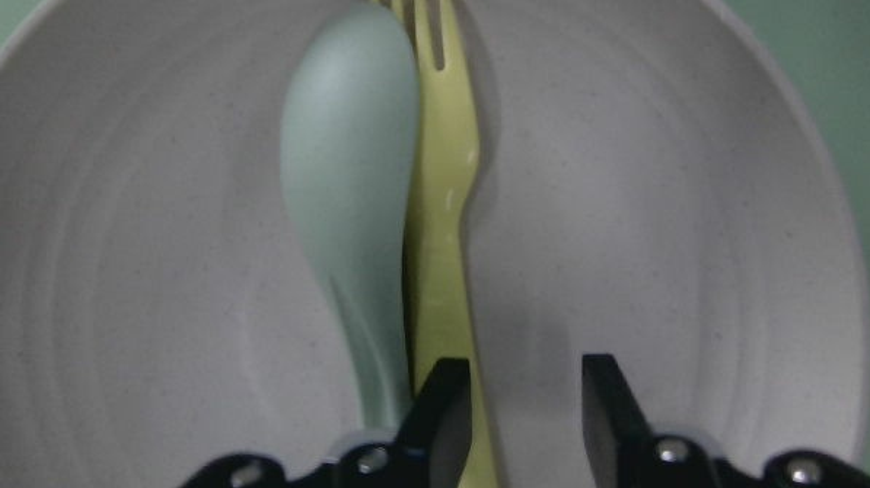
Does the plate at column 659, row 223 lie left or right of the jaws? Right.
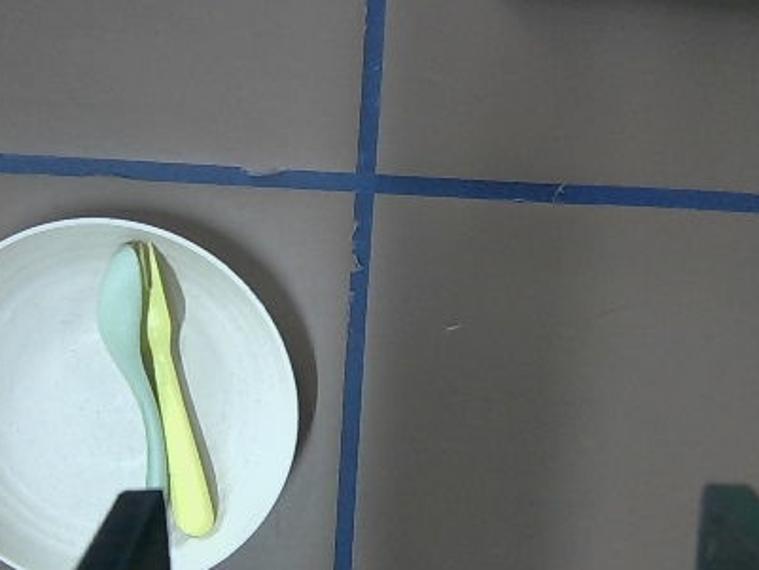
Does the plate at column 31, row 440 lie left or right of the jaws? Left.
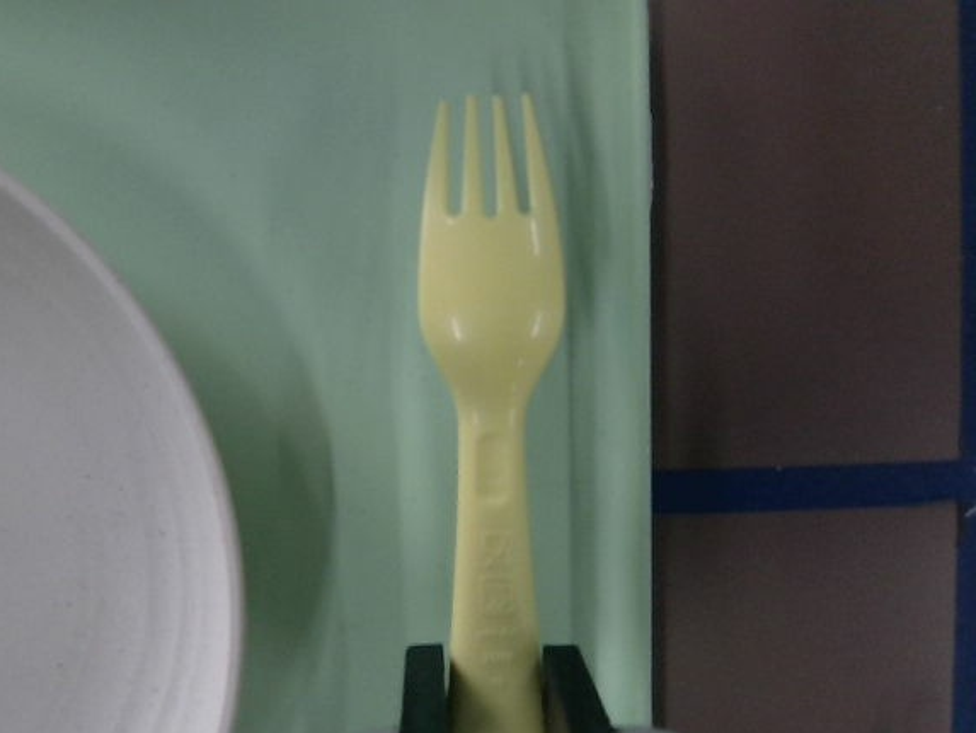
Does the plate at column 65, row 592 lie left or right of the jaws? Left.
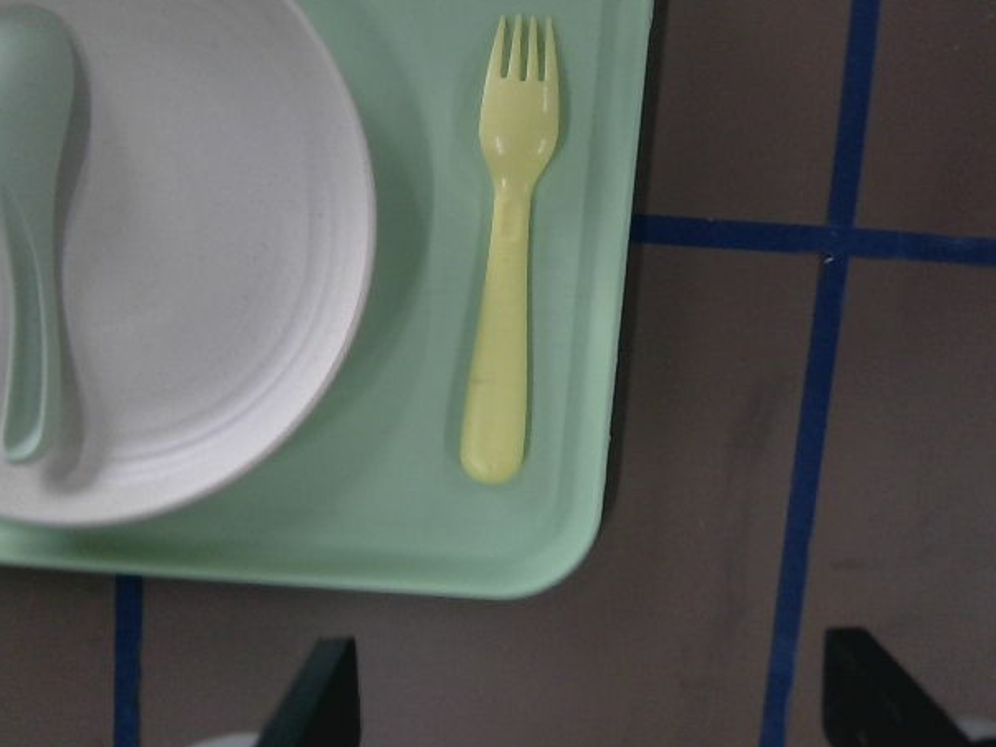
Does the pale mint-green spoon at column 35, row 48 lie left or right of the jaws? Left.
